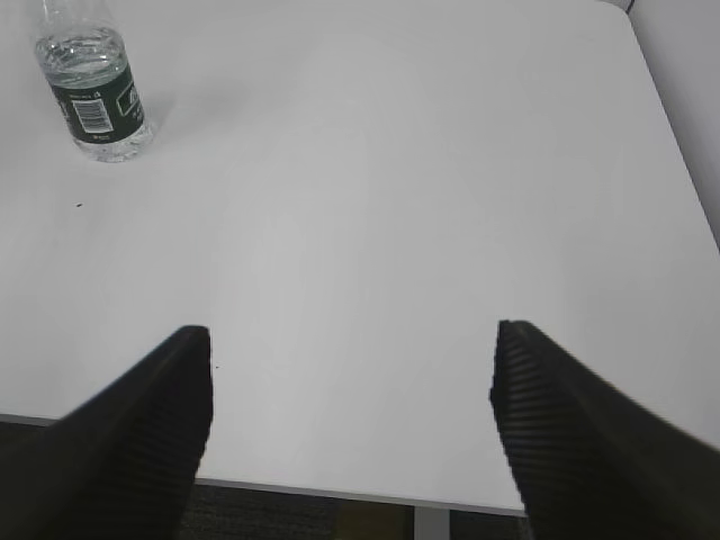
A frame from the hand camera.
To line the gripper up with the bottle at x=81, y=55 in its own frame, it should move 18.2 cm to the left and 3.6 cm up.
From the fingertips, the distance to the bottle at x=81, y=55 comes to 35.8 cm.
